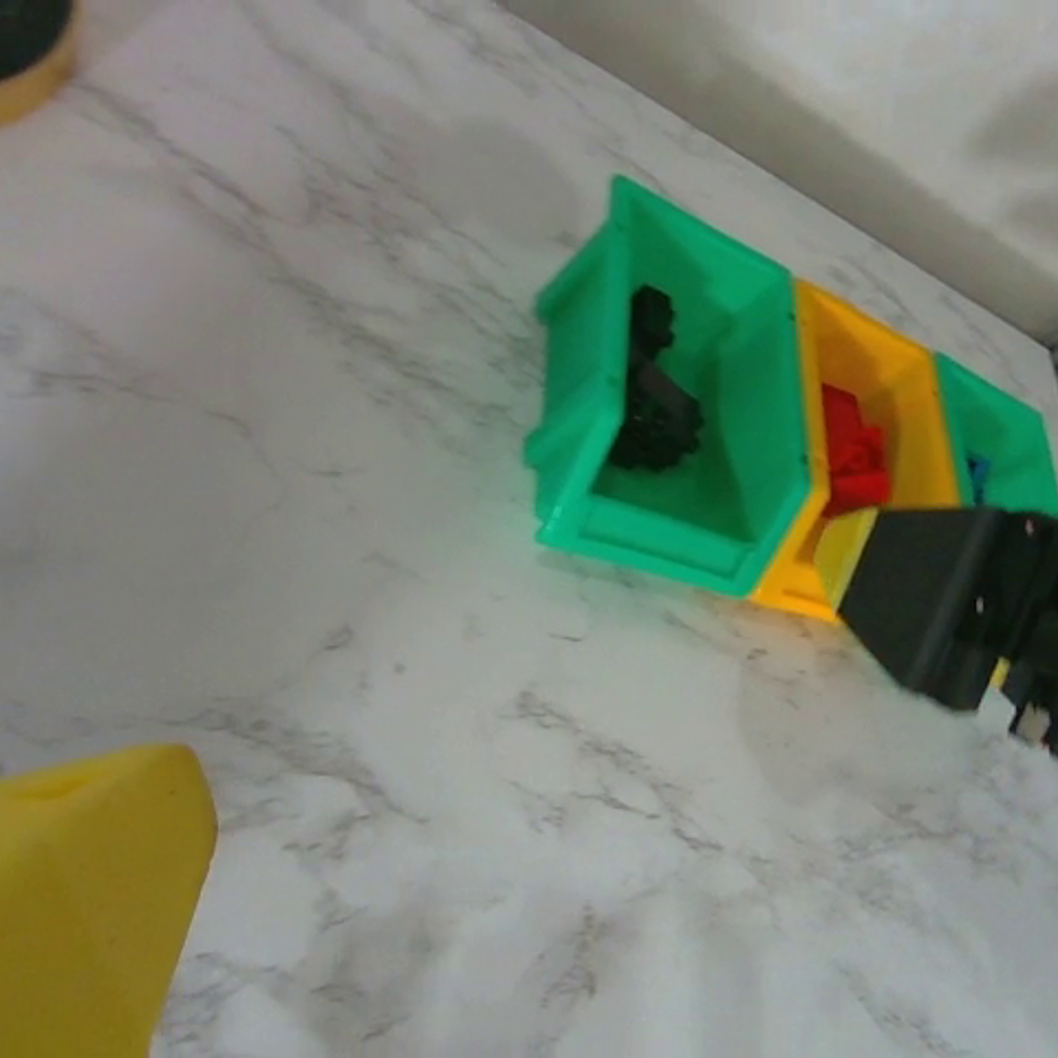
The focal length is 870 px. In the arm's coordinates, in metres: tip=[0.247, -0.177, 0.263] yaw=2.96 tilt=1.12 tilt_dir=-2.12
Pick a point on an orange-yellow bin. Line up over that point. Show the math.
Orange-yellow bin: at (796, 569)
Where the gripper would land: (177, 897)
Error right in the image ≈ 0.243 m
Error up in the image ≈ 0.166 m
Image right, in the arm's axes = (cos(yaw), sin(yaw)) = (cos(2.96), sin(2.96)) = (-0.984, 0.181)
Image up, in the arm's axes = (-sin(yaw), cos(yaw)) = (-0.181, -0.984)
Move = error right * image right + error up * image up = 0.243 * (-0.984, 0.181) + 0.166 * (-0.181, -0.984) = (-0.269, -0.119) m
Goal = tip + move = (0.247, -0.177) + (-0.269, -0.119) = (-0.022, -0.296) m
Length of the move = sqrt((-0.269)^2 + (-0.119)^2) = 0.294 m
Lined up already (within 0.02 m)? 0.294 >= 0.02, so no
